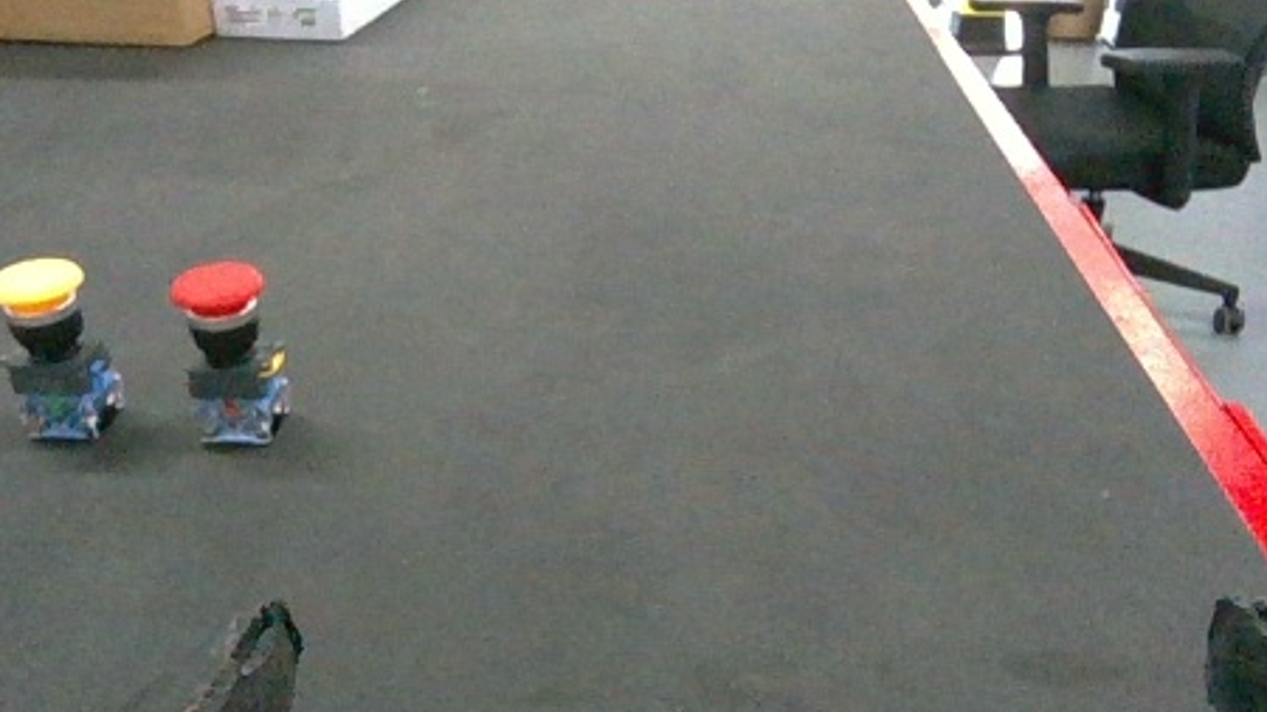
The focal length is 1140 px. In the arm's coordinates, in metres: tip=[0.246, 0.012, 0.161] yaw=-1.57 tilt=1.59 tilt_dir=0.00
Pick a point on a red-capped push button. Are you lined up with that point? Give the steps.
Red-capped push button: pixel (226, 358)
Where the gripper would land if lowered vertically: below the image
Offset right in the image ≈ -0.197 m
Offset up in the image ≈ 0.357 m
Image right, in the arm's axes = (cos(yaw), sin(yaw)) = (cos(-1.57), sin(-1.57)) = (0.001, -1.000)
Image up, in the arm's axes = (-sin(yaw), cos(yaw)) = (1.000, 0.001)
Move = offset right × image right + offset up × image up = -0.197 × (0.001, -1.000) + 0.357 × (1.000, 0.001) = (0.357, 0.197) m
Goal = tip + move = (0.246, 0.012) + (0.357, 0.197) = (0.603, 0.209) m
Length of the move = √(0.357² + 0.197²) = 0.408 m
Lined up (within 0.02 m)? 0.408 ≥ 0.02, so no
